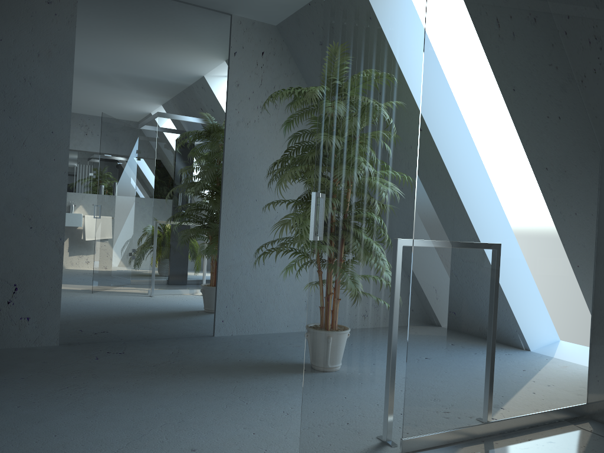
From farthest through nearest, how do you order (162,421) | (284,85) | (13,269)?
(284,85) → (13,269) → (162,421)

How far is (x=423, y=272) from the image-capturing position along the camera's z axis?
151 cm

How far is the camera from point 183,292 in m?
3.94

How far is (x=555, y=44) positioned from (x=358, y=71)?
0.55m

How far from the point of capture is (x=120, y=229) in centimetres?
370

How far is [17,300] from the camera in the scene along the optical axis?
3.39 meters

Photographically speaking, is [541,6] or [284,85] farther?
[284,85]

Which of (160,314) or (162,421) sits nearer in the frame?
(162,421)

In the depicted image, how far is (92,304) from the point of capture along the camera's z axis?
3631 millimetres

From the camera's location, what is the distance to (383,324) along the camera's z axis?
1553mm

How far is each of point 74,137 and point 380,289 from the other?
2779 millimetres

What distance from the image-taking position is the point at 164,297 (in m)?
3.87

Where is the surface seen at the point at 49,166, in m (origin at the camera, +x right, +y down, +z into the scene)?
(-1.67, -0.40, 3.46)

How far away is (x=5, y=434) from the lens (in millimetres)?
2079

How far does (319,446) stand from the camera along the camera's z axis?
163 cm

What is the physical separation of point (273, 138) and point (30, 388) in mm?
2498

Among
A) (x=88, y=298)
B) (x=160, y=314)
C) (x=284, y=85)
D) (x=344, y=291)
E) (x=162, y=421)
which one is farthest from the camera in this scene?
(x=284, y=85)

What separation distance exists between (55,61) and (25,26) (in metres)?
0.26

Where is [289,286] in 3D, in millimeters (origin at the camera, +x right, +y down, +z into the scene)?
(-106, 499, 4357)

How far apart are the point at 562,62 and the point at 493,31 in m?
0.20

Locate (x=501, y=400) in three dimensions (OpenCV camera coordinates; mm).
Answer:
(535, 467, 1407)

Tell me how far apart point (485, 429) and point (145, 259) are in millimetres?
2900

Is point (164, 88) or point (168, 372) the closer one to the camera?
point (168, 372)
